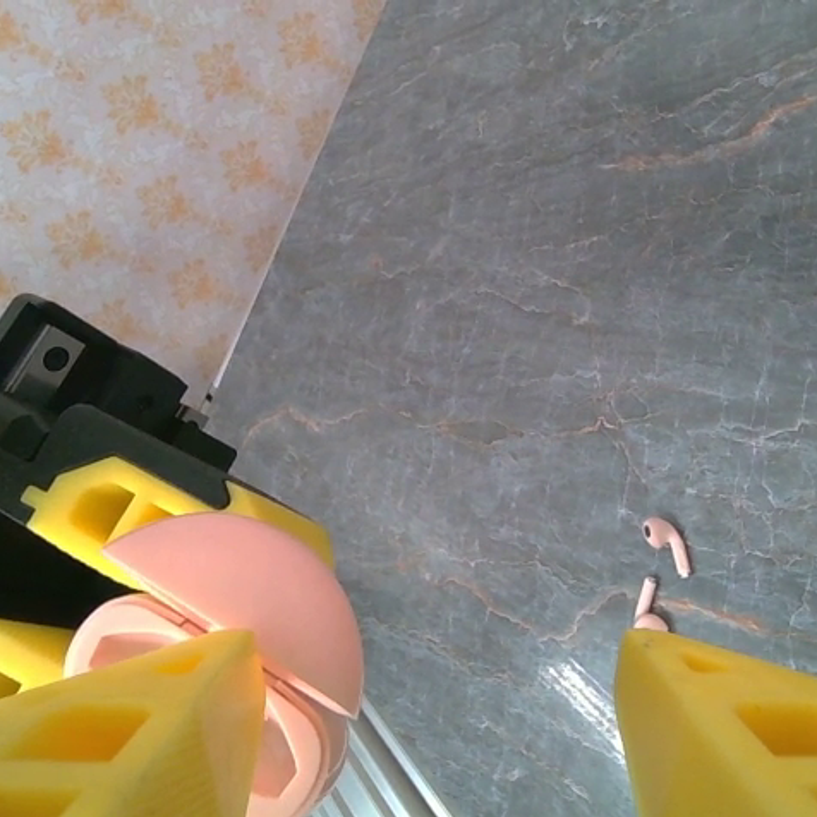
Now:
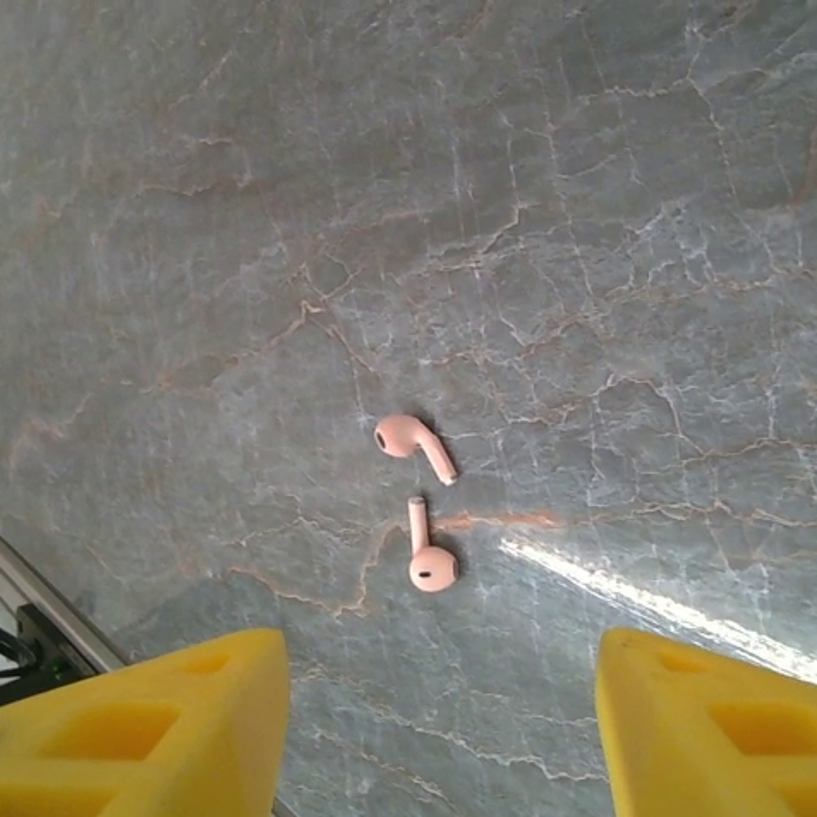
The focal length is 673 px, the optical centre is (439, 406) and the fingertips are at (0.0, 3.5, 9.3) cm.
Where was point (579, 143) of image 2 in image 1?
out of view
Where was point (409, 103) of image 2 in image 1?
[739, 327]
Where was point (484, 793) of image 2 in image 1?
[628, 806]
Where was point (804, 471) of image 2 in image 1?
out of view
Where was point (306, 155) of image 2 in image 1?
[641, 325]
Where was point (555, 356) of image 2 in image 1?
[797, 521]
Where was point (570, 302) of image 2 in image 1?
out of view
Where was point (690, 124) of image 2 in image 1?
out of view
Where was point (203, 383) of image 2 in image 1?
[483, 440]
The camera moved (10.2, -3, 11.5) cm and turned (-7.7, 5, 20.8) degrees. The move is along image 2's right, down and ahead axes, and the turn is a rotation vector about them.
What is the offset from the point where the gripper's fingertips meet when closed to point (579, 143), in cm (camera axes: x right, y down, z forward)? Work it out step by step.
Match in image 1: out of view, so can't triangulate
Depth by eye ≈ 18.9 cm
Right of the camera = (x - centre x) × depth / focal length = (579 - 439) × 18.9 / 673 = 3.9 cm
Down from the camera = (y - centre y) × depth / focal length = (143 - 406) × 18.9 / 673 = -7.4 cm
Offset = (right, down, depth) - fingertips = (3.9, -7.4, 18.9) - (0.0, 3.5, 9.3) = (3.9, -10.9, 9.6) cm
Between the fingers? no
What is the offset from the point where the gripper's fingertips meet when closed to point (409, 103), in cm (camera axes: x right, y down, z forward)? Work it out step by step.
Match in image 1: (739, 327)
Lens distortion: small
Without the rotation = (739, 327) rotated by (7.7, -5, -20.8) degrees = (618, 147)
Disparity in x = 618 - 409 = 209 px
Pixels from centre = 618 - 439 = 179 px
Depth = (focal length × move right - pixels from centre × move ahead) / disparity = (673 × 10.2 - 179 × 11.5) / 209 = (6864.6 - 2058.5) / 209 = 4806.1 / 209 = 23.0 cm
Right of the camera = (x - centre x) × depth / focal length = (409 - 439) × 23.0 / 673 = -1.0 cm
Down from the camera = (y - centre y) × depth / focal length = (103 - 406) × 23.0 / 673 = -10.4 cm
Offset = (right, down, depth) - fingertips = (-1.0, -10.4, 23.0) - (0.0, 3.5, 9.3) = (-1.0, -13.9, 13.7) cm
Between the fingers? no
